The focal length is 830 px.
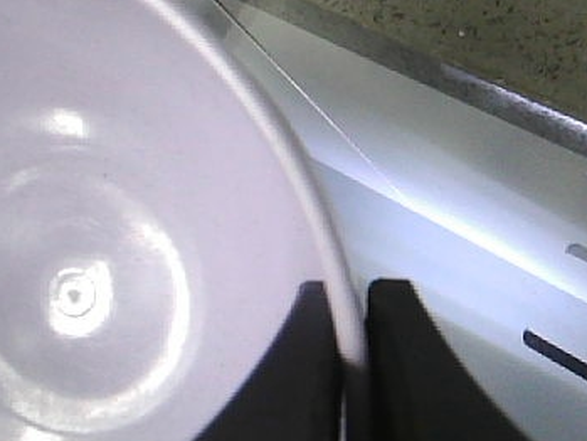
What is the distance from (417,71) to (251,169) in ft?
0.540

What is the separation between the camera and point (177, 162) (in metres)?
0.145

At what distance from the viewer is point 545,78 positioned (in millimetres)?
245

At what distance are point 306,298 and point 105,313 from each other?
0.065 m

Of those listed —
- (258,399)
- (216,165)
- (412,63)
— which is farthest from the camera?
(412,63)

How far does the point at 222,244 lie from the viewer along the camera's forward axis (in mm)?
147

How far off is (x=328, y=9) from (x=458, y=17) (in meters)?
0.045

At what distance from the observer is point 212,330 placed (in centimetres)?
15.3

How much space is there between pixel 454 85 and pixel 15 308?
16.3cm

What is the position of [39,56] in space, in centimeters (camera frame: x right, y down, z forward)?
(-4.2, -2.8, 14.1)

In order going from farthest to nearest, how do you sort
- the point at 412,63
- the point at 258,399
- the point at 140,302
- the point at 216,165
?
the point at 412,63, the point at 140,302, the point at 216,165, the point at 258,399

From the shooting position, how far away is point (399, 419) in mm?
84

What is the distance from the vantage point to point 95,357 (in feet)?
0.536

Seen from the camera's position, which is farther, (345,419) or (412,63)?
(412,63)

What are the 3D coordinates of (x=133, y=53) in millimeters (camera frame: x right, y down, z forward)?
(-25, -26, 130)

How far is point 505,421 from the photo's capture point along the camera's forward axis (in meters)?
0.082

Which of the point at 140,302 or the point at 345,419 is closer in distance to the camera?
the point at 345,419

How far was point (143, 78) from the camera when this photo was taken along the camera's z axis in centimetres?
13.5

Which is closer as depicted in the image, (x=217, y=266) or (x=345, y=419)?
(x=345, y=419)

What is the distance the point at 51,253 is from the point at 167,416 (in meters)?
0.038

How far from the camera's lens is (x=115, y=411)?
0.163 metres

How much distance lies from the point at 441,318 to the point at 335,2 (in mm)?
830

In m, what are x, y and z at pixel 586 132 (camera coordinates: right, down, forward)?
(0.087, -0.026, 0.241)
